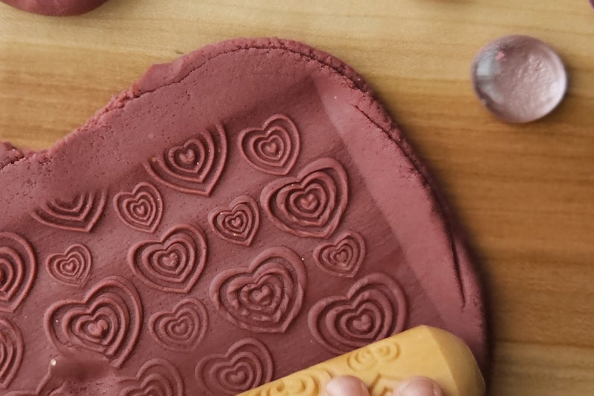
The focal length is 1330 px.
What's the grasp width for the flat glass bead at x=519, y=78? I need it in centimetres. 2.1
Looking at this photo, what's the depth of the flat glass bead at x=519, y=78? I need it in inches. 11.3
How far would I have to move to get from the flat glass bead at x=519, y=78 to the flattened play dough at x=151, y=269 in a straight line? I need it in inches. 3.5
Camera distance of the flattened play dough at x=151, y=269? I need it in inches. 11.3
